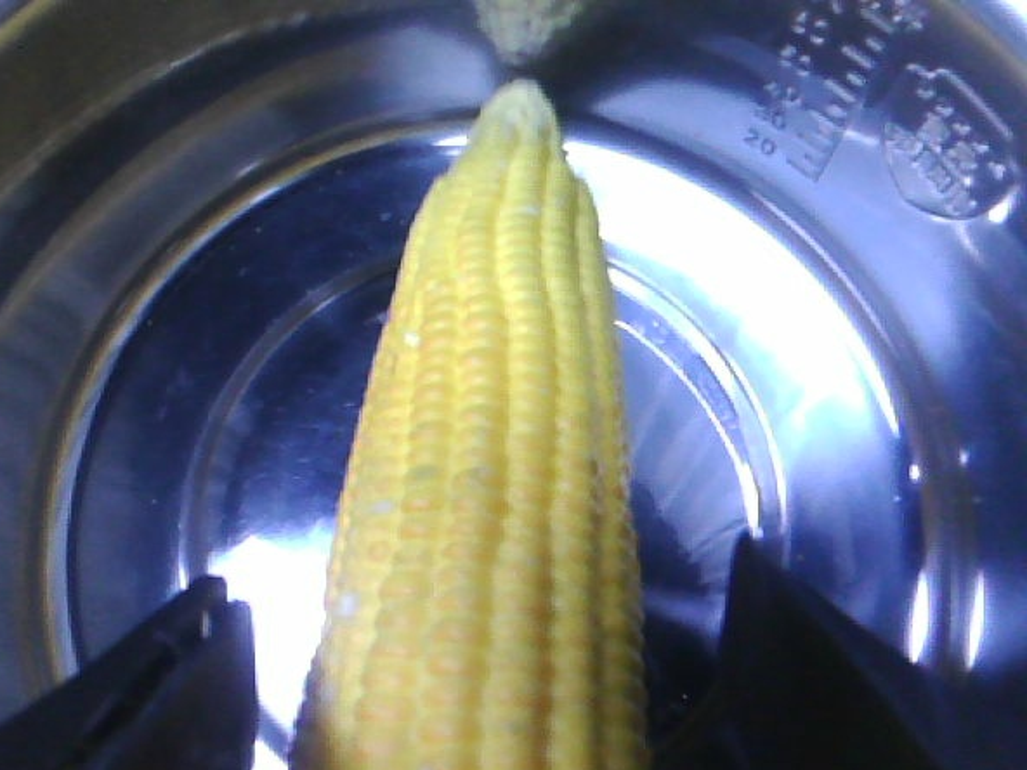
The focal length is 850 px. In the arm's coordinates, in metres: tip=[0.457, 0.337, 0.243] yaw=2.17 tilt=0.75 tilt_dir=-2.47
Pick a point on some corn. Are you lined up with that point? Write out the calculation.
Corn: pixel (491, 571)
Spot straight below the gripper: (488, 630)
Error right in the picture ≈ 0.002 m
Error up in the picture ≈ 0.005 m
Picture right, in the arm's axes = (cos(yaw), sin(yaw)) = (cos(2.17), sin(2.17)) = (-0.564, 0.826)
Picture up, in the arm's axes = (-sin(yaw), cos(yaw)) = (-0.826, -0.564)
Move = error right * picture right + error up * picture up = 0.002 * (-0.564, 0.826) + 0.005 * (-0.826, -0.564) = (-0.005, -0.001) m
Target = tip + move = (0.457, 0.337) + (-0.005, -0.001) = (0.452, 0.336) m
Length of the move = sqrt((-0.005)^2 + (-0.001)^2) = 0.005 m
Lined up (within 0.02 m)? 0.005 < 0.02, so yes
